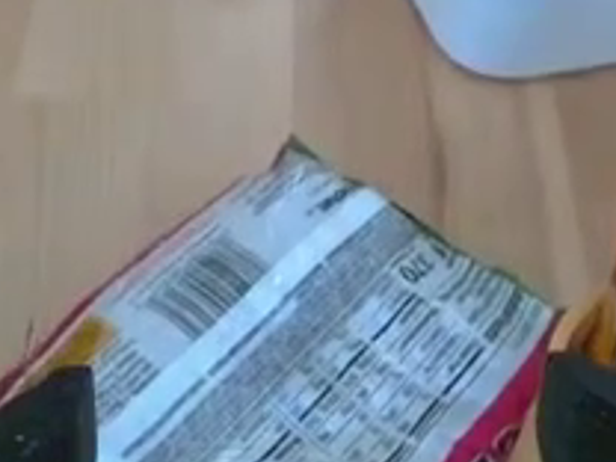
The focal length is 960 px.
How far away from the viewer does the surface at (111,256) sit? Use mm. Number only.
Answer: 285
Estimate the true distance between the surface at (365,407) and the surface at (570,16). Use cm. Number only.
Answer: 17.1
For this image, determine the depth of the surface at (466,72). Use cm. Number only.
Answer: 35.5
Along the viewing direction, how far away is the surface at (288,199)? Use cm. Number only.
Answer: 26.8
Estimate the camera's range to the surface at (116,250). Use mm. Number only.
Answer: 286
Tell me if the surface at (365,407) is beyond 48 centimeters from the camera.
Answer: No
